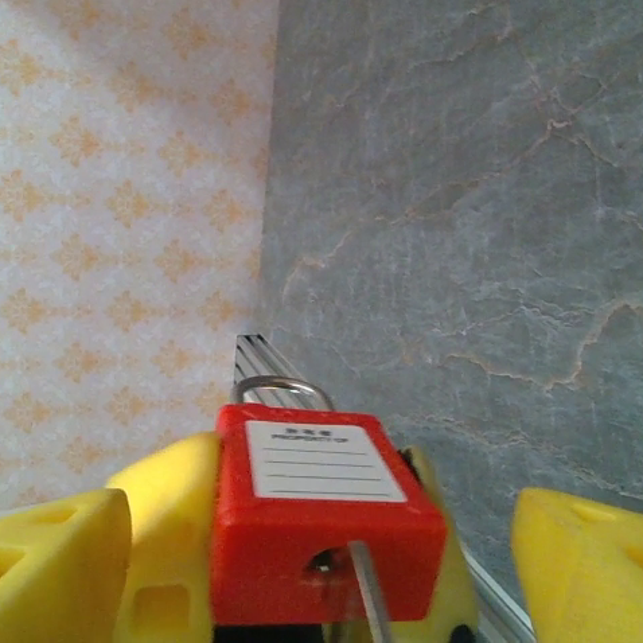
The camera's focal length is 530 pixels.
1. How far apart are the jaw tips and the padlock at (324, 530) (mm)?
Roughly 10mm.
